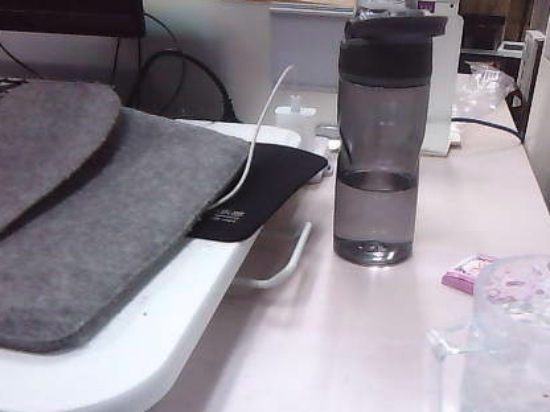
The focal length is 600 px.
The bottle @ (x=386, y=49) has a width of 6 centimetres.
Lengthwise, the bottle @ (x=386, y=49) comes in at around 19 centimetres.
From the viewpoint of this photo, the bottle @ (x=386, y=49) is 42 centimetres away.
